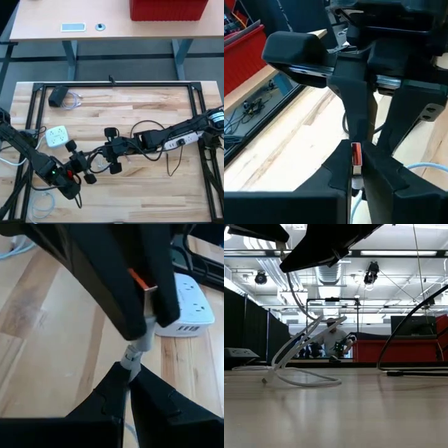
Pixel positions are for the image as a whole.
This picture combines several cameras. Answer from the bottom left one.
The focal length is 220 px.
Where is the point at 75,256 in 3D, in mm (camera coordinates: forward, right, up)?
(71, -12, 26)

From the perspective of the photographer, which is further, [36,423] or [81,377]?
[81,377]

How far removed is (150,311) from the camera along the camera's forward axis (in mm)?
72

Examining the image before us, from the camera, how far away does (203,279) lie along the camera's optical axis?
45.2cm

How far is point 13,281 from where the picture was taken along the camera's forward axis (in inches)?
12.72

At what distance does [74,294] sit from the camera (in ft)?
1.13

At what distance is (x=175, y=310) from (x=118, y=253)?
25mm

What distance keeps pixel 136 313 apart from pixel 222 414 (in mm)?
301

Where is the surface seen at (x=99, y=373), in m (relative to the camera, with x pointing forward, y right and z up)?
(0.285, -0.017, -0.047)

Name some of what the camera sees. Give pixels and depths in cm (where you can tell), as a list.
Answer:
- white cable [133,352]
- USB plug [149,303]: 7.0 cm

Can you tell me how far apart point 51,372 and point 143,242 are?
229 millimetres

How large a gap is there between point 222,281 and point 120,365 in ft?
1.46

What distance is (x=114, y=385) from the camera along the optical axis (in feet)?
0.26

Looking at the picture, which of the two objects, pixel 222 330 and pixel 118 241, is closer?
pixel 118 241

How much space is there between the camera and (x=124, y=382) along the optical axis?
0.268 ft

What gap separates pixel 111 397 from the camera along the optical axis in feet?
0.23

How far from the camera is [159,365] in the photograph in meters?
0.32

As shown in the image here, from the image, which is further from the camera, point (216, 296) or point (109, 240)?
point (216, 296)
